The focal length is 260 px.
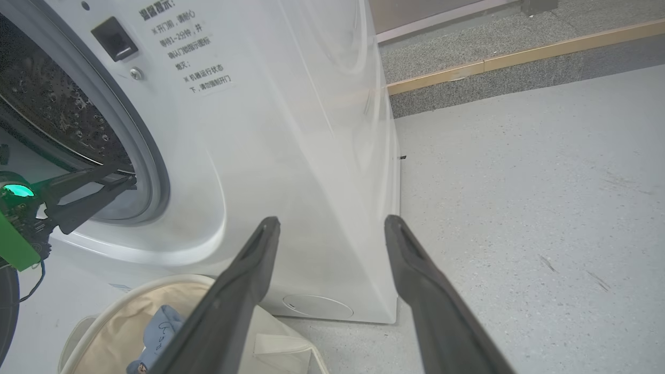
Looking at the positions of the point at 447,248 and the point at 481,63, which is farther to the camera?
the point at 481,63

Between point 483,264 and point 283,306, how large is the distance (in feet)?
1.187

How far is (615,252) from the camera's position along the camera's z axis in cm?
41.9

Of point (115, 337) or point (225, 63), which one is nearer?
point (225, 63)

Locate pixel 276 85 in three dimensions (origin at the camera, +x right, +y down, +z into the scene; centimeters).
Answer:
(-3.3, -5.9, 15.2)

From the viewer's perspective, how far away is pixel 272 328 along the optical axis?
1.163ft

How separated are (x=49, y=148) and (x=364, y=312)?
1.694 ft

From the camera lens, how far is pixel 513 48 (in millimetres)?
707

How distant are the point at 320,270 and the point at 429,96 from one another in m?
0.681

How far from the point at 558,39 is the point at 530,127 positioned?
0.252 meters

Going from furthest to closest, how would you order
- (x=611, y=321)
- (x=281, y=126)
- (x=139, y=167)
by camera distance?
(x=611, y=321) → (x=139, y=167) → (x=281, y=126)

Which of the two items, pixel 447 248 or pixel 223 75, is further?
pixel 447 248

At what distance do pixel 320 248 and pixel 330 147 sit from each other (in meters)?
0.113

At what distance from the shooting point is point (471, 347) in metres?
0.059

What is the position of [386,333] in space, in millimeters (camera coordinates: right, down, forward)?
(90, 247, 443)

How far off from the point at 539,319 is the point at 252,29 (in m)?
0.527

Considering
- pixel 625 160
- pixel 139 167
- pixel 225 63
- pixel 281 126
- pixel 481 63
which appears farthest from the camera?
pixel 481 63

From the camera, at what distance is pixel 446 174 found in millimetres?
641

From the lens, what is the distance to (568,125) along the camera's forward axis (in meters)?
0.621

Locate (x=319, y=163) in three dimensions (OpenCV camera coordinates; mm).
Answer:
(-10, -17, 196)

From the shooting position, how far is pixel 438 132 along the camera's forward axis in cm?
75.2

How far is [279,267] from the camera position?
1.069ft

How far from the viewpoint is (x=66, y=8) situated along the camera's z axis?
15.1 cm
